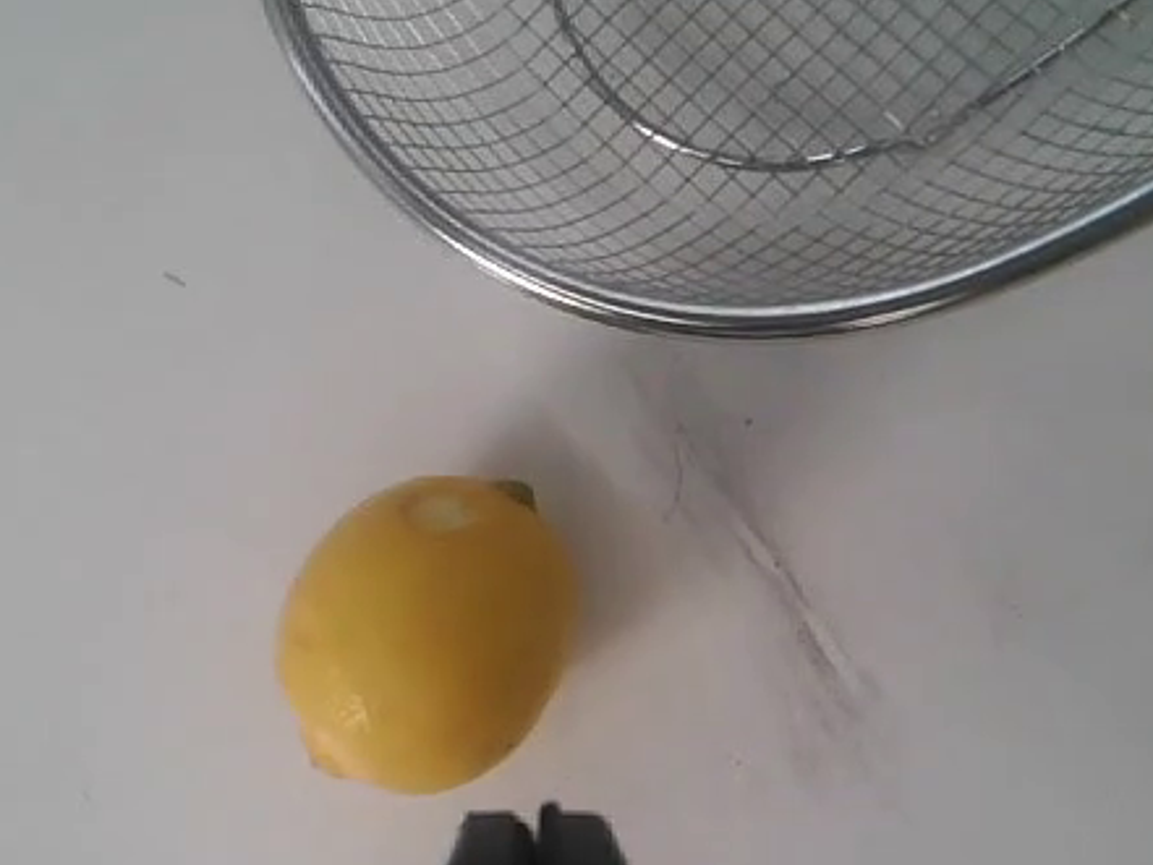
What would you say the width of the lemon is? A rough figure will do. Answer: 6 centimeters
